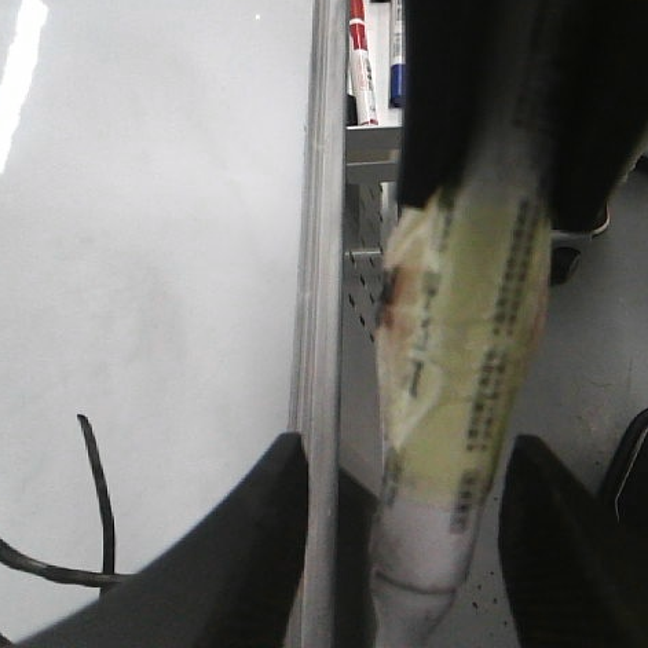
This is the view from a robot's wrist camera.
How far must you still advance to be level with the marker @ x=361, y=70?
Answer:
17.2 in
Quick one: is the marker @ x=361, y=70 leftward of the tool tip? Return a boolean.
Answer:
True
